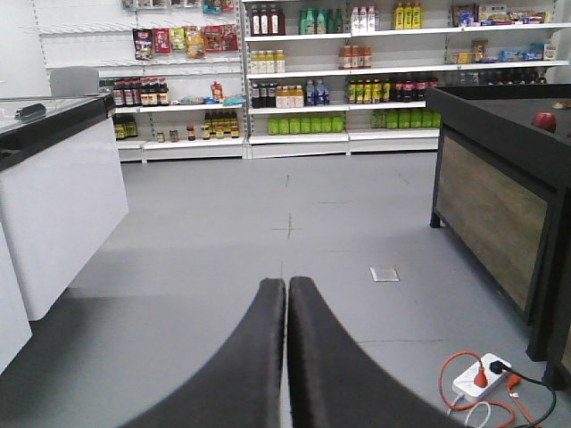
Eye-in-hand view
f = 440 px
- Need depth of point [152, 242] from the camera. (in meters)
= 2.433
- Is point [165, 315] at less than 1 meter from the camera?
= nope
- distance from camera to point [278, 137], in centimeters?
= 401.1
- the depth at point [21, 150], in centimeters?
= 115.0
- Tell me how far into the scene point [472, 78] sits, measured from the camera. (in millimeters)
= 3907
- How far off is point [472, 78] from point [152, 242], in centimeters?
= 309.2
